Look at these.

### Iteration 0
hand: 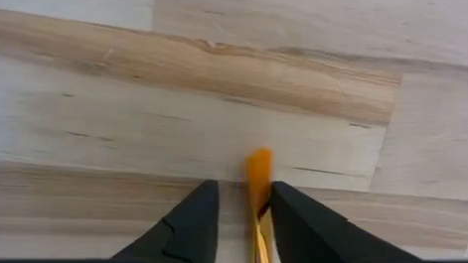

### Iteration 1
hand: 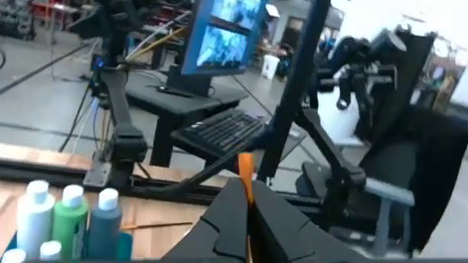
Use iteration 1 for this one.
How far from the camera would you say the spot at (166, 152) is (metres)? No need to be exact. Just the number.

0.80

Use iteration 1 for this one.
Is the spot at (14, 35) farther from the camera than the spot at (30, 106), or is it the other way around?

spot at (14, 35)

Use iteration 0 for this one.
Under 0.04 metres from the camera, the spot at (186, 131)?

no

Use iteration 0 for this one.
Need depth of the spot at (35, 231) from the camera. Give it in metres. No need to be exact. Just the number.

0.10

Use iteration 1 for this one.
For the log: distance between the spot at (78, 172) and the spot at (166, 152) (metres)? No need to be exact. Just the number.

0.21

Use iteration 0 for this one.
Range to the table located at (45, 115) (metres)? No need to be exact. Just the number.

0.09

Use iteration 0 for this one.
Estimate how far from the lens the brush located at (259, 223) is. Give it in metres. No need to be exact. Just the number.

0.11

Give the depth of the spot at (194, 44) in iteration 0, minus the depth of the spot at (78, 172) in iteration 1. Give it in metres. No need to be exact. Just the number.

-0.57

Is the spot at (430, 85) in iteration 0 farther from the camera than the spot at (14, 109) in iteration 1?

no

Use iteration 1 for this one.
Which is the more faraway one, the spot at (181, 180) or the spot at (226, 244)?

spot at (181, 180)

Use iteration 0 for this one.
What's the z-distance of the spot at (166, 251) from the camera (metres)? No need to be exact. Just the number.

0.06

